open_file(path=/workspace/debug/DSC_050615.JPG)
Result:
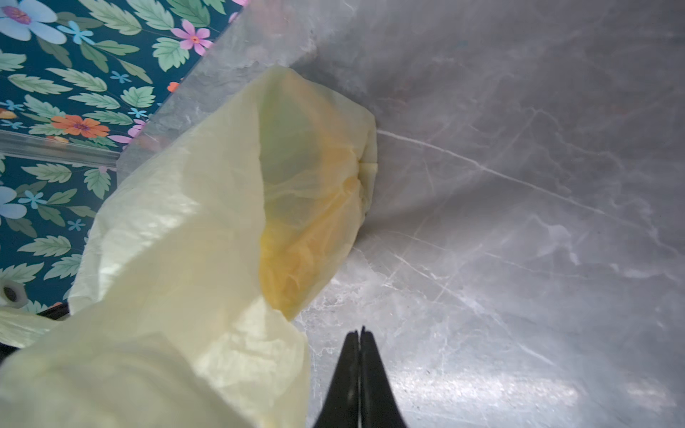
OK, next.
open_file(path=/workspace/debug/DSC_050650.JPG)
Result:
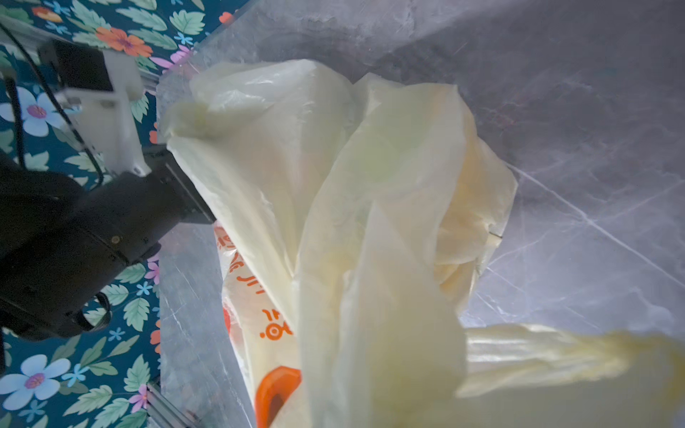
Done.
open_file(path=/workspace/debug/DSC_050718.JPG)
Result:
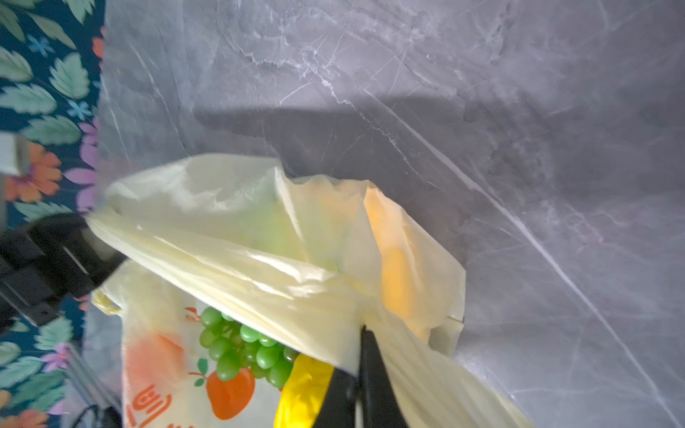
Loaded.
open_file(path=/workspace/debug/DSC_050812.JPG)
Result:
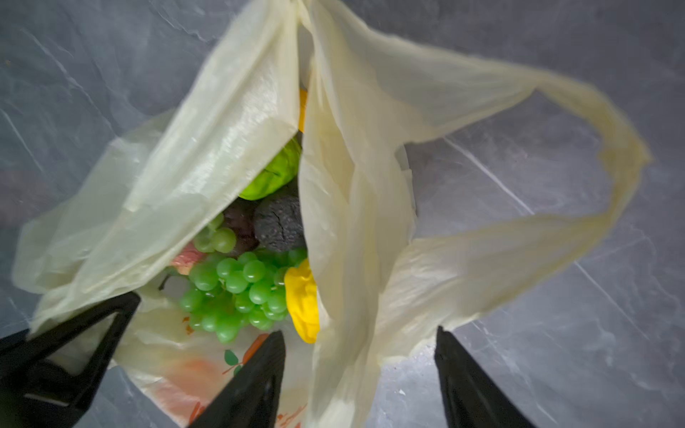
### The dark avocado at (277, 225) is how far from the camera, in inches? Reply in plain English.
In camera coordinates, the dark avocado at (277, 225) has a depth of 7.7 inches.

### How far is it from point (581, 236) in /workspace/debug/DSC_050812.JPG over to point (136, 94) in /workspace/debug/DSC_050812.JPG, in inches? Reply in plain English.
The Euclidean distance from point (581, 236) in /workspace/debug/DSC_050812.JPG to point (136, 94) in /workspace/debug/DSC_050812.JPG measures 18.9 inches.

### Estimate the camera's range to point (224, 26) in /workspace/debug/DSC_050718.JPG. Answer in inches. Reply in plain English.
In camera coordinates, point (224, 26) in /workspace/debug/DSC_050718.JPG has a depth of 11.6 inches.

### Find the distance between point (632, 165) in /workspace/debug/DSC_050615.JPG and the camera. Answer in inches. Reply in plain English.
Point (632, 165) in /workspace/debug/DSC_050615.JPG lies at roughly 5.6 inches from the camera.

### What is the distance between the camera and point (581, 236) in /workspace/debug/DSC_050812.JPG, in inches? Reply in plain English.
Point (581, 236) in /workspace/debug/DSC_050812.JPG has a depth from the camera of 7.5 inches.

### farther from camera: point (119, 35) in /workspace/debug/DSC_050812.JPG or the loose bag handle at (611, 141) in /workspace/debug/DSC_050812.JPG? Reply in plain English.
Out of point (119, 35) in /workspace/debug/DSC_050812.JPG and the loose bag handle at (611, 141) in /workspace/debug/DSC_050812.JPG, the one further from the camera is point (119, 35) in /workspace/debug/DSC_050812.JPG.

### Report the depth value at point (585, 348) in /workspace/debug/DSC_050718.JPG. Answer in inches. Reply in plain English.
In camera coordinates, point (585, 348) in /workspace/debug/DSC_050718.JPG has a depth of 5.9 inches.

